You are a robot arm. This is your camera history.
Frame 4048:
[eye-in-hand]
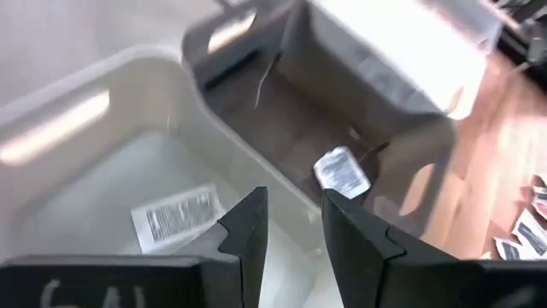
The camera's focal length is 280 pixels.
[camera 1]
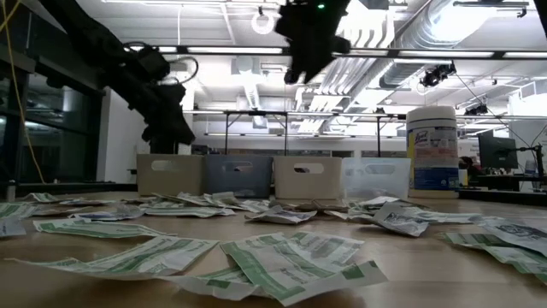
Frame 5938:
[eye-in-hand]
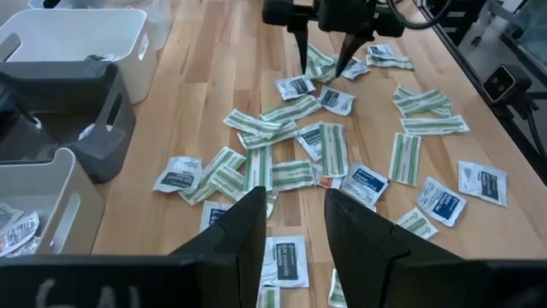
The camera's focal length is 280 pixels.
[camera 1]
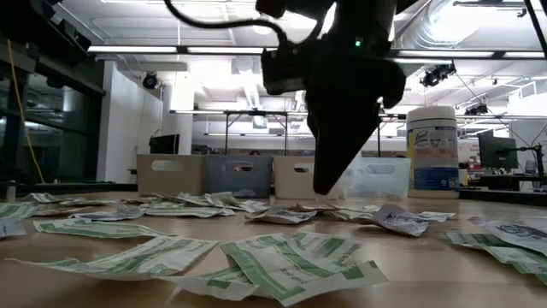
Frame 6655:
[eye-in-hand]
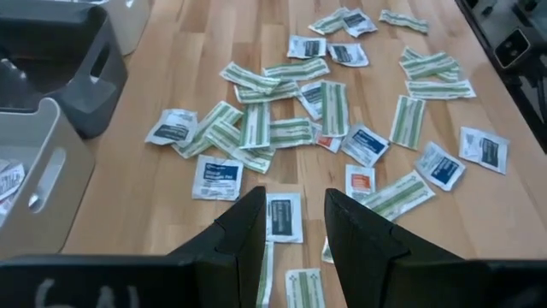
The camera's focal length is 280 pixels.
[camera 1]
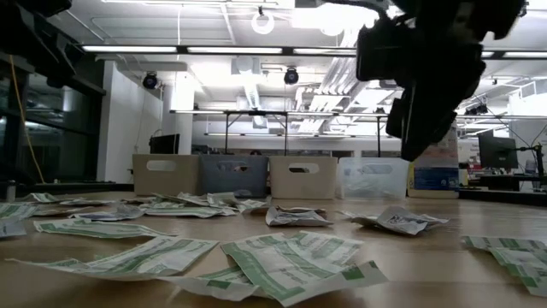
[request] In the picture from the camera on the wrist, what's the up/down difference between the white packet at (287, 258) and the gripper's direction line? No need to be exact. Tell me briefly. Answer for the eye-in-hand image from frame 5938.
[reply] 14 cm down relative to the gripper axis.
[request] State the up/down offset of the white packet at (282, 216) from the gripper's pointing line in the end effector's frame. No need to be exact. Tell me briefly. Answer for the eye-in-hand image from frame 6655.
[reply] Jog 10 cm down.
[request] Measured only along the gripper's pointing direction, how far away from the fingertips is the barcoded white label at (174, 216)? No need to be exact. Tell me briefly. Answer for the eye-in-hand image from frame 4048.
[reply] Estimated 7 cm.
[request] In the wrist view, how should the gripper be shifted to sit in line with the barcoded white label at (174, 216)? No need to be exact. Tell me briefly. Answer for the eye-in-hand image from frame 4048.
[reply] Slide 8 cm to the left and 5 cm down.
